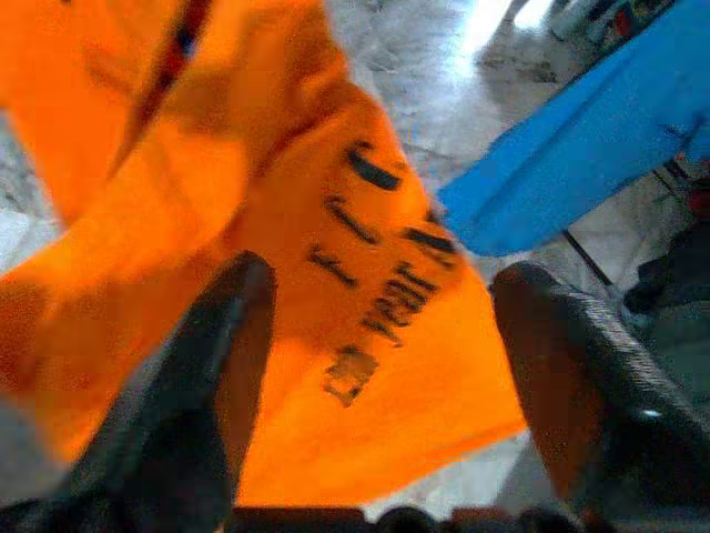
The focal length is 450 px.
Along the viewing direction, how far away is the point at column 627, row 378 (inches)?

2.4 in.

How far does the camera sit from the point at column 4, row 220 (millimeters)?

761 mm.

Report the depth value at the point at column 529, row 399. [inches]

3.3 in.

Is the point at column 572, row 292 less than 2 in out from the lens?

No.

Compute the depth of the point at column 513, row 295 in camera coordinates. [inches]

3.8 in.

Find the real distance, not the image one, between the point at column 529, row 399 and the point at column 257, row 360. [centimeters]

5.2 cm.

